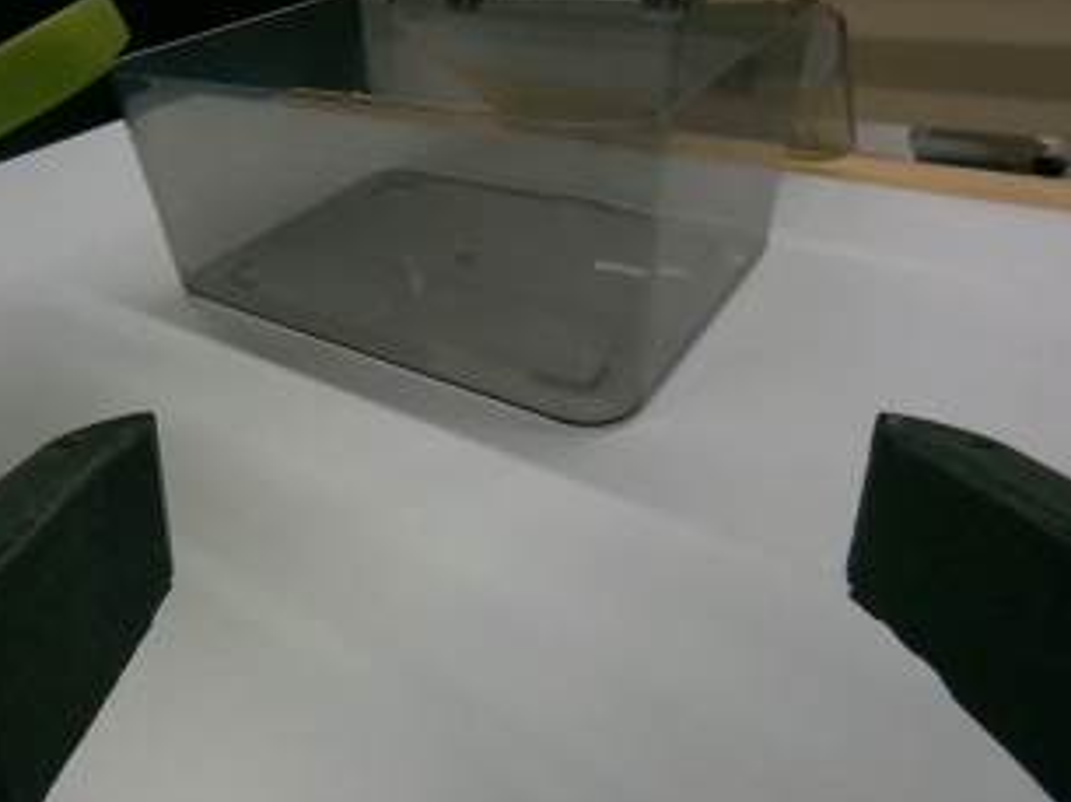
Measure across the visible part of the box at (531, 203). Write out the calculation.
True span ~ 24.8 cm
Edges: (155, 203), (771, 203)
Span in the image = 771 - 155 = 616 px
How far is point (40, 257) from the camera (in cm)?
39.7
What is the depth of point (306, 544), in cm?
21.6
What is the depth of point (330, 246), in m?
0.27
